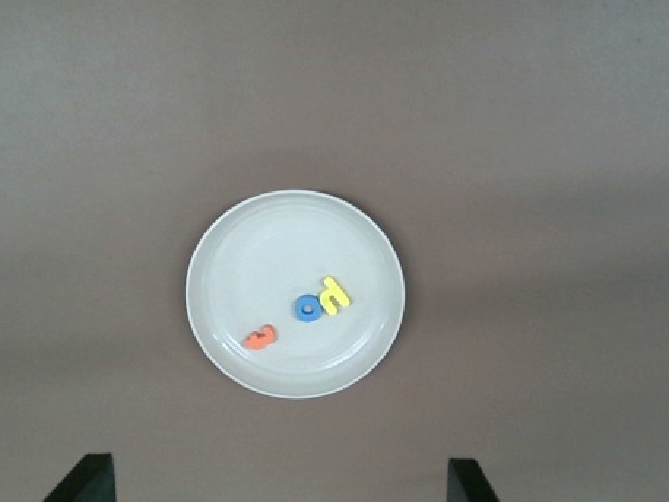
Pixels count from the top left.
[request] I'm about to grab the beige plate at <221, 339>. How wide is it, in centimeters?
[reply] Roughly 19.9 centimeters.
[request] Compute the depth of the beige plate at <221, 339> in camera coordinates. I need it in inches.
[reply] Roughly 21.1 inches.
